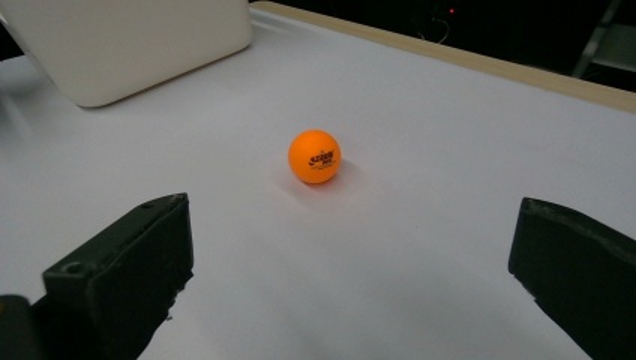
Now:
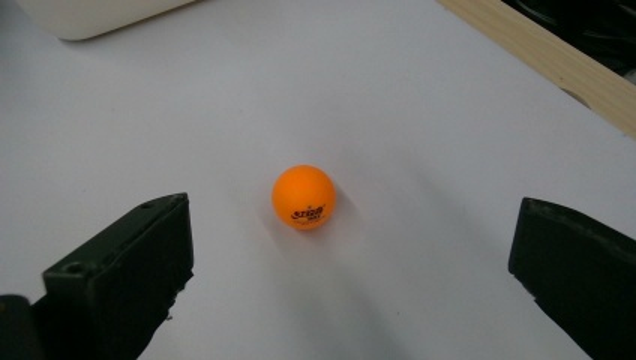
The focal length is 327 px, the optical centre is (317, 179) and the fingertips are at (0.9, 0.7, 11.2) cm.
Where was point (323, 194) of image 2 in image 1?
[332, 146]
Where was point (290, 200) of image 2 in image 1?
[305, 150]
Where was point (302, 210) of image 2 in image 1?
[316, 155]
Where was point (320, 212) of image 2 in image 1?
[331, 156]
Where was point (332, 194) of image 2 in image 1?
[339, 153]
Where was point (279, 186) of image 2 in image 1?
[295, 144]
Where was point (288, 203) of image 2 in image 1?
[304, 154]
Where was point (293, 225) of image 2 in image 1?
[306, 180]
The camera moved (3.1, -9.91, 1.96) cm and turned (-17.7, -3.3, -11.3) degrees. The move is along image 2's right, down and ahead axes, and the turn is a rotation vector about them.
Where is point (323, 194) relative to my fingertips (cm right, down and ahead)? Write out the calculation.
In image 1: (332, 146)
Lens distortion: small
Without the rotation = (332, 146) rotated by (17.7, 3.3, 11.3) degrees = (370, 43)
Parallax in y = 43 - 194 = -151 px
Pixels from centre = 43 - 179 = -136 px
Depth = (focal length * move down - pixels from centre * move ahead) / parallax = (327 * (-9.91) - (-136) * 1.96) / (-151) = (-3240.57 - (-266.56)) / (-151) = -2974.01 / (-151) = 19.7 cm
Right of the camera = (x - centre x) * depth / focal length = (323 - 317) * 19.7 / 327 = 0.4 cm
Down from the camera = (y - centre y) * depth / focal length = (194 - 179) * 19.7 / 327 = 0.9 cm
Offset = (right, down, depth) - fingertips = (0.4, 0.9, 19.7) - (0.9, 0.7, 11.2) = (-0.5, 0.2, 8.5) cm
If I closed now, would that point be between the fingertips? no
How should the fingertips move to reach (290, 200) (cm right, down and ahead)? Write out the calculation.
In image 1: (305, 150)
Lens distortion: small
Without the rotation = (305, 150) rotated by (17.7, 3.3, 11.3) degrees = (341, 42)
Parallax in y = 42 - 200 = -158 px
Pixels from centre = 42 - 179 = -137 px
Depth = (focal length * move down - pixels from centre * move ahead) / parallax = (327 * (-9.91) - (-137) * 1.96) / (-158) = (-3240.57 - (-268.52)) / (-158) = -2972.05 / (-158) = 18.8 cm
Right of the camera = (x - centre x) * depth / focal length = (290 - 317) * 18.8 / 327 = -1.6 cm
Down from the camera = (y - centre y) * depth / focal length = (200 - 179) * 18.8 / 327 = 1.2 cm
Offset = (right, down, depth) - fingertips = (-1.6, 1.2, 18.8) - (0.9, 0.7, 11.2) = (-2.5, 0.5, 7.6) cm
If I closed now, would that point be between the fingertips? no
